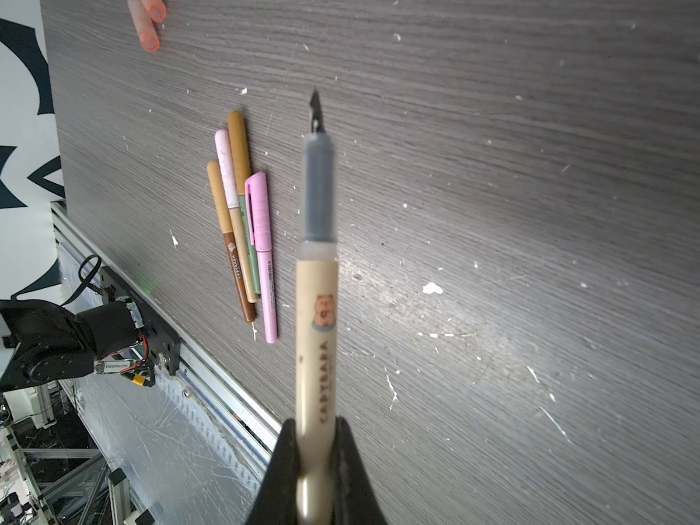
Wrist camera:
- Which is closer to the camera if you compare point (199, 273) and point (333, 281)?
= point (333, 281)
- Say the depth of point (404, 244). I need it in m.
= 0.187
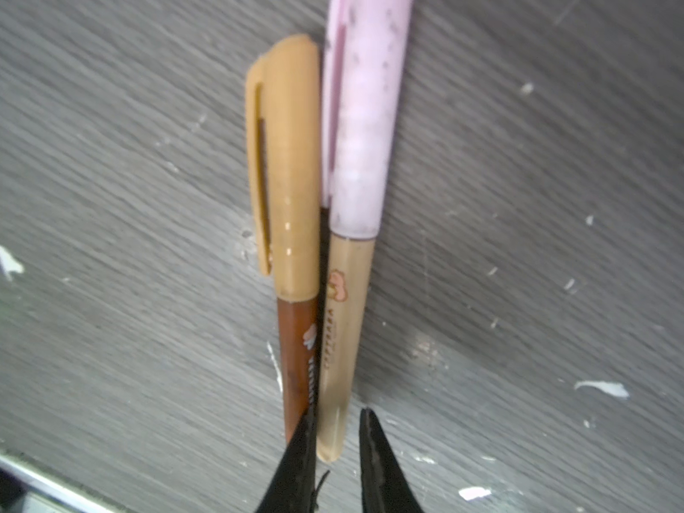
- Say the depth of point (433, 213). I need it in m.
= 0.078
